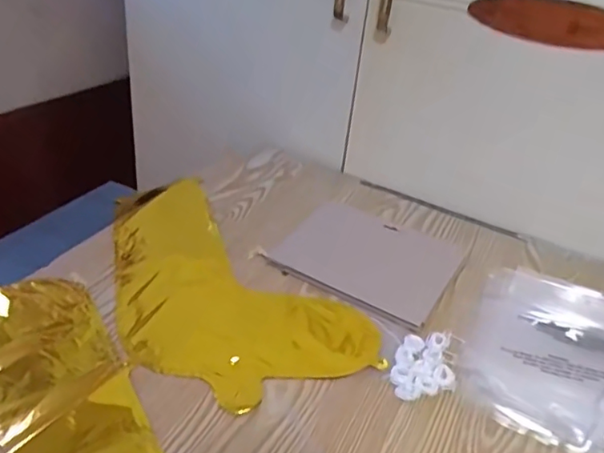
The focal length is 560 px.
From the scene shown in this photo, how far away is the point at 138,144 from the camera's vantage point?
3.820 ft

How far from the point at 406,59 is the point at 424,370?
0.428 m

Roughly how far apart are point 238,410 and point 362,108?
1.604ft

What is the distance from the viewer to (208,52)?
1251 mm

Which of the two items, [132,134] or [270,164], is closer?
[270,164]

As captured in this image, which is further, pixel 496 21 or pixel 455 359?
pixel 496 21

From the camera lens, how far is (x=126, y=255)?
25.32 inches

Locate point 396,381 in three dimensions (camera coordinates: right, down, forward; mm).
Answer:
(88, 144, 521)

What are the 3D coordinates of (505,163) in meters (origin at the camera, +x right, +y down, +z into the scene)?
(0.267, -0.082, 0.736)

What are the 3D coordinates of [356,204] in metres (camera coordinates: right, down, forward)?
(0.078, -0.031, 0.800)

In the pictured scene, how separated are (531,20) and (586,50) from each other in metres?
0.073

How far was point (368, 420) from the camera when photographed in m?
0.486

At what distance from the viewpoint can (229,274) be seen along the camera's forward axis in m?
0.627

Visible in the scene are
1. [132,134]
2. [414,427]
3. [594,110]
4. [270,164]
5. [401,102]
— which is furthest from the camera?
[132,134]

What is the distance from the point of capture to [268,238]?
713mm

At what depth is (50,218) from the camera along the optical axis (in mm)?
718

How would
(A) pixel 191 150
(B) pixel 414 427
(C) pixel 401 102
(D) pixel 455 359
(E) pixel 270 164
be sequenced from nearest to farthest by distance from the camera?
1. (B) pixel 414 427
2. (D) pixel 455 359
3. (C) pixel 401 102
4. (E) pixel 270 164
5. (A) pixel 191 150

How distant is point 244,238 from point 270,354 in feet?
0.650

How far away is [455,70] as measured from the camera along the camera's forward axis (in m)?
0.740

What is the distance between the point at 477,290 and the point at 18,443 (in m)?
0.488

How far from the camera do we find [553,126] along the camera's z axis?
69.9 cm

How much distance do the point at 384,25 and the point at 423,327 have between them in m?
0.404
